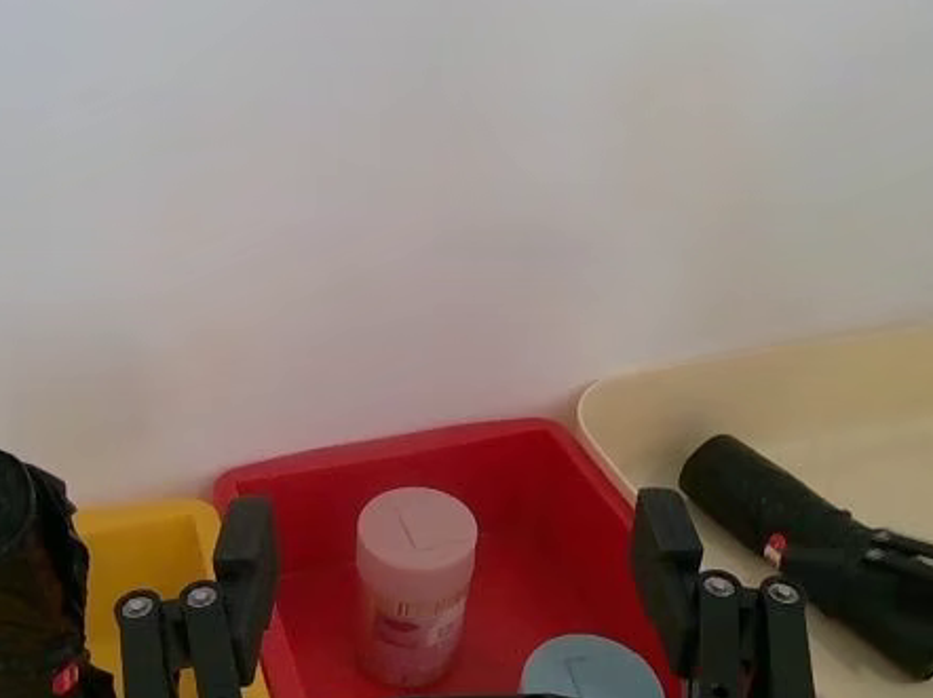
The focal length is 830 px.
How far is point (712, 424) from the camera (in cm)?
52.3
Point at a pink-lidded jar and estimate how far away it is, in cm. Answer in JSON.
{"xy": [416, 532], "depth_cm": 35.6}
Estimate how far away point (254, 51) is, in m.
0.293
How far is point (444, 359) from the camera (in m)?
0.414
